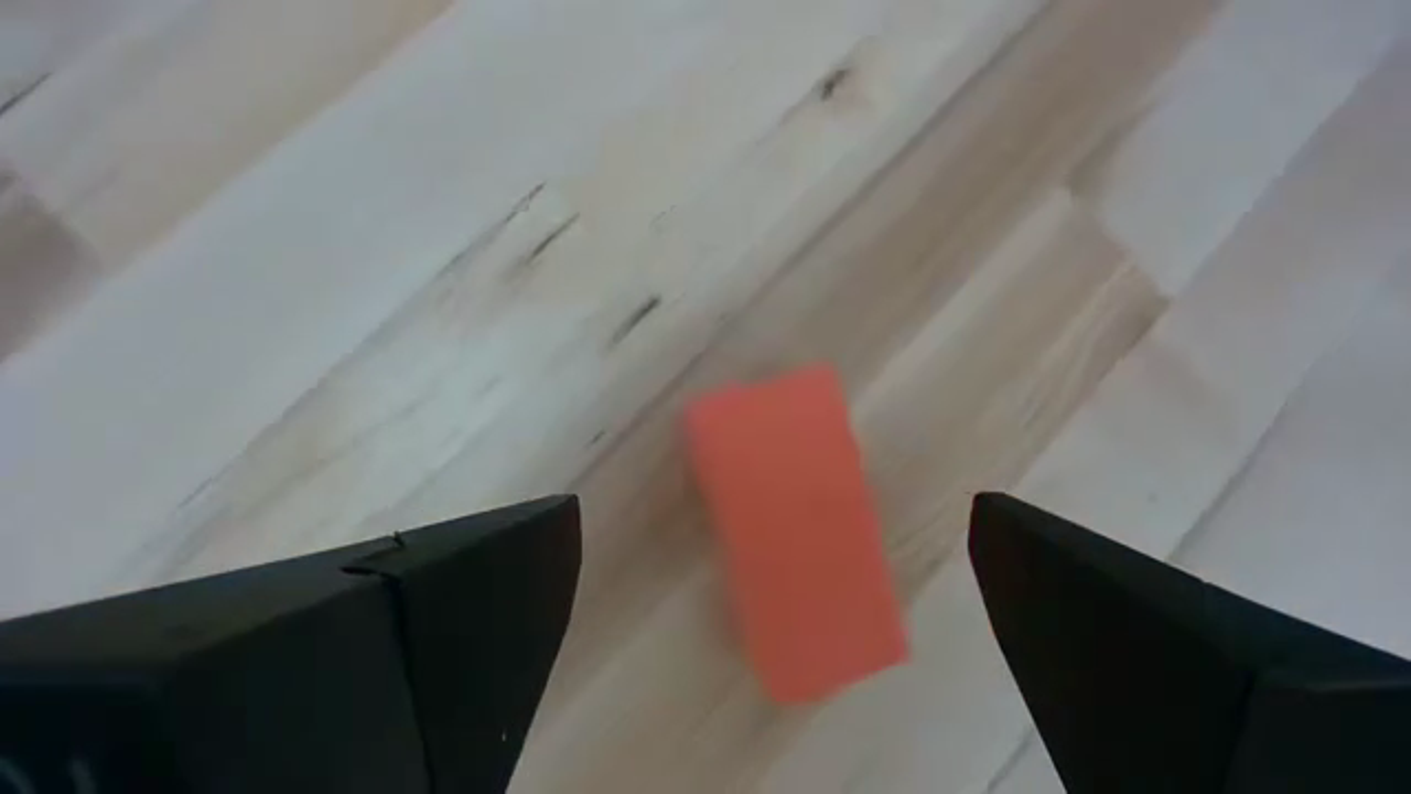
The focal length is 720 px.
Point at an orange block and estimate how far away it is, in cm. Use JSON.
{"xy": [777, 455], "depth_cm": 13.6}
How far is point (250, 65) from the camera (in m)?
0.153
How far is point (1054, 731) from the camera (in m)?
0.086
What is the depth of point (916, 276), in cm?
17.4
